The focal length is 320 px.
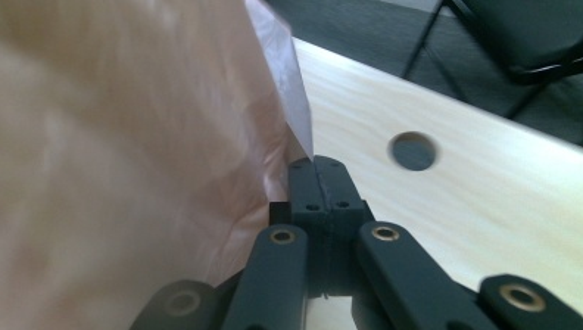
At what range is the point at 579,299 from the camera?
257 millimetres

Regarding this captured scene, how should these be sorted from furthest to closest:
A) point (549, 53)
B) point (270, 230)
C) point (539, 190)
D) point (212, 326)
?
point (549, 53), point (539, 190), point (270, 230), point (212, 326)

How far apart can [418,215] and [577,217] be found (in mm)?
135

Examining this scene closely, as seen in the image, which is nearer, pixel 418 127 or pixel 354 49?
pixel 418 127

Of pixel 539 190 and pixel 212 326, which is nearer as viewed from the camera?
pixel 212 326

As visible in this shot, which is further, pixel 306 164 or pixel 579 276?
pixel 579 276

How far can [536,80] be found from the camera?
2.289 ft

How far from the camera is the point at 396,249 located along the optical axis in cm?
6.7

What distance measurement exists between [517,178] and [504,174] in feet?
0.038

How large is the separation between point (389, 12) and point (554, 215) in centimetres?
141.8

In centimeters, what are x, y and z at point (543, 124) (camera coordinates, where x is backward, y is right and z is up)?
(-107.8, 84.4, 13.6)

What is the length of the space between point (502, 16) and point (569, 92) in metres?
0.573

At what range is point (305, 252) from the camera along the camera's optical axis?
0.216 ft

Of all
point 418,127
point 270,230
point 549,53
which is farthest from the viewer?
point 549,53

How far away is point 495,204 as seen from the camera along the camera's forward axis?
303 millimetres

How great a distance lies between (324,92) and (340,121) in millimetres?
52

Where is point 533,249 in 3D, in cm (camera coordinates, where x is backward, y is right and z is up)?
(-27.9, 21.0, -7.3)

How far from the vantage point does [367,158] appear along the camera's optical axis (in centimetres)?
34.7

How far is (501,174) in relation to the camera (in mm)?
317

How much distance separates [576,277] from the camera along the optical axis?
26.5 centimetres

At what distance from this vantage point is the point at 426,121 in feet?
1.184

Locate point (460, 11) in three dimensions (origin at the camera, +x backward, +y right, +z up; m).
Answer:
(-0.836, 0.439, 0.401)

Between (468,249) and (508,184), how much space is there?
0.081 m
